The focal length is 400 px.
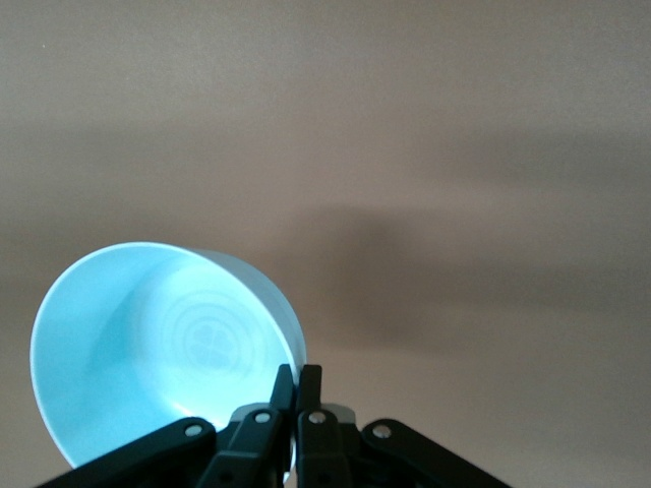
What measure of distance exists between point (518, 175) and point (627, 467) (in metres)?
0.267

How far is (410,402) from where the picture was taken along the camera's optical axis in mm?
341

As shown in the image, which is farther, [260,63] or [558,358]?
[558,358]

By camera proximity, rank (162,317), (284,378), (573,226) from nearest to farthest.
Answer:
(284,378) → (162,317) → (573,226)

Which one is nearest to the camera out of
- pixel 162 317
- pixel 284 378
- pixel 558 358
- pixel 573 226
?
pixel 284 378

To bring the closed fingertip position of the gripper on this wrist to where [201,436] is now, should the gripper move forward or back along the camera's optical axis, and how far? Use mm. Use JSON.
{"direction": "back", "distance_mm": 57}

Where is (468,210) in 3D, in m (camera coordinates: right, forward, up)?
(0.101, 0.284, 0.025)

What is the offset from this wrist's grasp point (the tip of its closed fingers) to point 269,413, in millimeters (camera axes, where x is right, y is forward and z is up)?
(-7, -45, 9)

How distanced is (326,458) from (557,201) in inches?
10.03

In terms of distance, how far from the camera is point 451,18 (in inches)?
9.81

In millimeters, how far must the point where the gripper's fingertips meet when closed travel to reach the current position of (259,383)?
35

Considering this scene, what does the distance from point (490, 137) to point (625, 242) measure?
121 millimetres

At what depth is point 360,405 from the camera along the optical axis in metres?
0.350

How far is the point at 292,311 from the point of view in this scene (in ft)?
0.541

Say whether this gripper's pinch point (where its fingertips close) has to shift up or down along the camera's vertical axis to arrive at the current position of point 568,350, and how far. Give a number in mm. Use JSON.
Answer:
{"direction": "down", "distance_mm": 22}

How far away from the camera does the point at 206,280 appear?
185mm

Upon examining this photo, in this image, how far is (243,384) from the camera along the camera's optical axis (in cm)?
19.2

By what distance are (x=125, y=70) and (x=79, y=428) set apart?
0.247 meters

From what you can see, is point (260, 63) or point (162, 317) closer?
point (162, 317)

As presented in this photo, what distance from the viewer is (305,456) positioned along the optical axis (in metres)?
0.093

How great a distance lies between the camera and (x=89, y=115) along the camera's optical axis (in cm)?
30.5

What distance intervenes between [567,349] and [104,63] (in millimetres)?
415

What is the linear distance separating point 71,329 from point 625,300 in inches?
13.73

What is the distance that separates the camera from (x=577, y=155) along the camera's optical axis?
10.32 inches

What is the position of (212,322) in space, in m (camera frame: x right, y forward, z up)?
(-0.056, 0.189, -0.037)

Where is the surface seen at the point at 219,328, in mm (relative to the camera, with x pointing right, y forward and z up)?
(-52, 189, -40)

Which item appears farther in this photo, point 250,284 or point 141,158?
point 141,158
